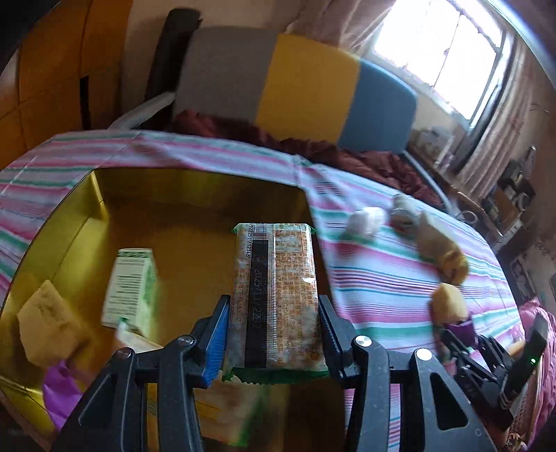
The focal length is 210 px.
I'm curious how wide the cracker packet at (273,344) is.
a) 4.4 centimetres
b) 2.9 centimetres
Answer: a
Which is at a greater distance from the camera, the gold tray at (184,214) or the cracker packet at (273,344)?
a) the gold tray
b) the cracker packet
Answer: a
